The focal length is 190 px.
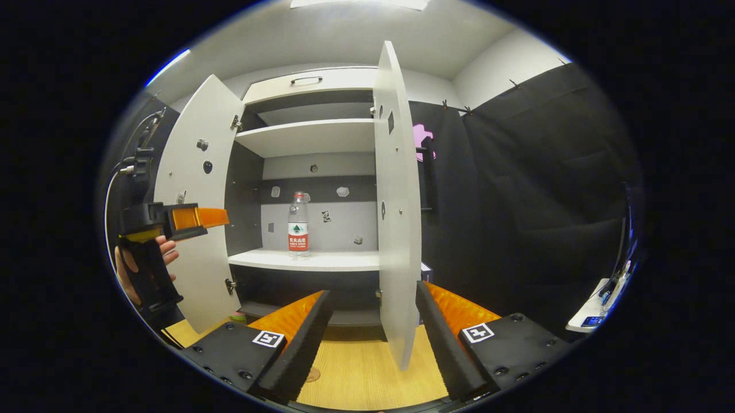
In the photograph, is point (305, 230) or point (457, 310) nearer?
point (457, 310)

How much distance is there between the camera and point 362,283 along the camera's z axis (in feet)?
2.57

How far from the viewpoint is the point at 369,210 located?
2.656 feet

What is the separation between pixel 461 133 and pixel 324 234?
1.13m

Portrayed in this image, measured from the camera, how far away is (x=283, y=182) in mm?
763

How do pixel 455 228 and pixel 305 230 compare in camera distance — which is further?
pixel 455 228

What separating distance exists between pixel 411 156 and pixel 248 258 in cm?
59.8

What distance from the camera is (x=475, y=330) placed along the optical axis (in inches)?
2.40

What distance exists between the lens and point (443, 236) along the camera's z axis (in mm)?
1005

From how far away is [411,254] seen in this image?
0.749ft

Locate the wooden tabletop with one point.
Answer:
(356, 373)

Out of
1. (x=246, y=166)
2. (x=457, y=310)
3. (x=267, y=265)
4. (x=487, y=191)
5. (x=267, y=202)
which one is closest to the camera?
(x=457, y=310)

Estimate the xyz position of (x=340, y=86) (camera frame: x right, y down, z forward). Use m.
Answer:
(-0.097, -0.488, 0.490)

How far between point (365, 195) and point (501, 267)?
0.93m

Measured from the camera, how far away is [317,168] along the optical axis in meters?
0.79

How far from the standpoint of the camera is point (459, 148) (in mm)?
1032

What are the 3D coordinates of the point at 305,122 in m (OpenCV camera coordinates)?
(-0.203, -0.325, 0.504)

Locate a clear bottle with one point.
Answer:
[298,224]

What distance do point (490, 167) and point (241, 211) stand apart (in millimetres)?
1325
